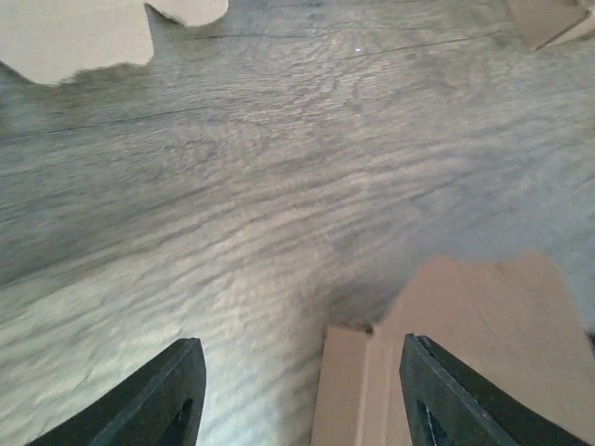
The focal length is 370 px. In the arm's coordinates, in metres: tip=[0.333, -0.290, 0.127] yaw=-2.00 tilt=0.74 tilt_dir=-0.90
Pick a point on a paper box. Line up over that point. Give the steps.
Paper box: pixel (52, 39)
Going straight down, the gripper lands at: (222, 330)
Gap right in the image ≈ -0.094 m
Gap up in the image ≈ 0.146 m
Image right, in the arm's axes = (cos(yaw), sin(yaw)) = (cos(-2.00), sin(-2.00)) = (-0.416, -0.909)
Image up, in the arm's axes = (-sin(yaw), cos(yaw)) = (0.909, -0.416)
Move = gap right · image right + gap up · image up = -0.094 · (-0.416, -0.909) + 0.146 · (0.909, -0.416) = (0.172, 0.025) m
New position = tip + move = (0.333, -0.290) + (0.172, 0.025) = (0.505, -0.265) m
Distance to move = √(0.172² + 0.025²) = 0.174 m
Lined up before moving (within 0.02 m)? 0.174 ≥ 0.02, so no
